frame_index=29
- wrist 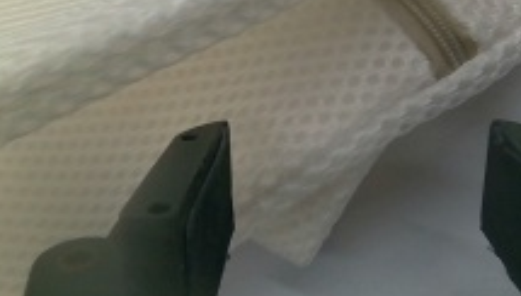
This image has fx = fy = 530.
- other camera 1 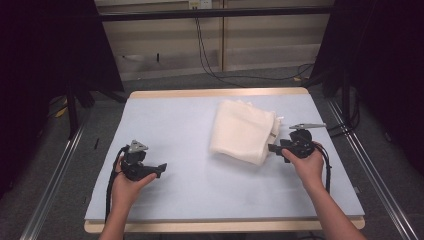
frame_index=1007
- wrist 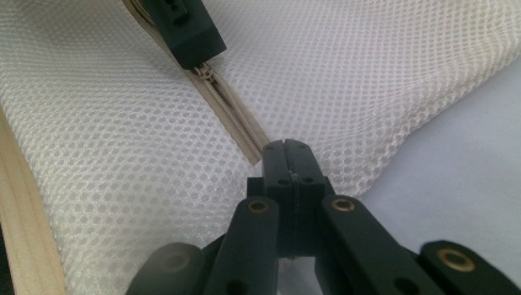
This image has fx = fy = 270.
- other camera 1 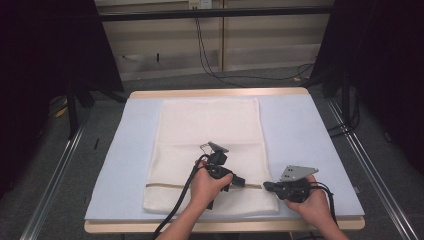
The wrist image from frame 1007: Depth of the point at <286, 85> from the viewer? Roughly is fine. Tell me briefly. That's 126 mm.
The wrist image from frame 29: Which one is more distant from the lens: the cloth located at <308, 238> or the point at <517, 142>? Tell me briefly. The cloth located at <308, 238> lies farther out.
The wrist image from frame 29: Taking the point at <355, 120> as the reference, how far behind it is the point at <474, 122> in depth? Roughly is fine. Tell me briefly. That's about 29 mm.
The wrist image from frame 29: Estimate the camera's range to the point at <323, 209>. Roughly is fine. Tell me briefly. About 124 mm from the camera.
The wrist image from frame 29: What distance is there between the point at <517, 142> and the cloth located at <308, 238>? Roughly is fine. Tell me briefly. Around 61 mm, point to point.
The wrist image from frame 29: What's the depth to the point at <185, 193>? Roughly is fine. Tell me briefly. Somewhere near 78 mm.
